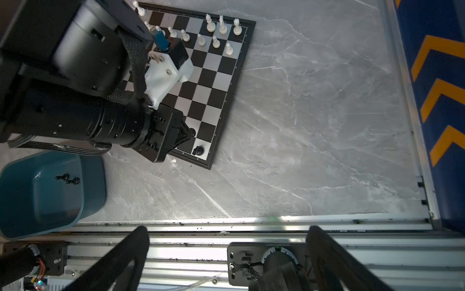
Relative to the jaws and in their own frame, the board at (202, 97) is 5.0 cm to the left, 0.5 cm up and 30.0 cm forward.
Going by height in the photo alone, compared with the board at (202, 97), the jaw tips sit lower.
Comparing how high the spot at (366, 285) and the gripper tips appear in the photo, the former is lower.
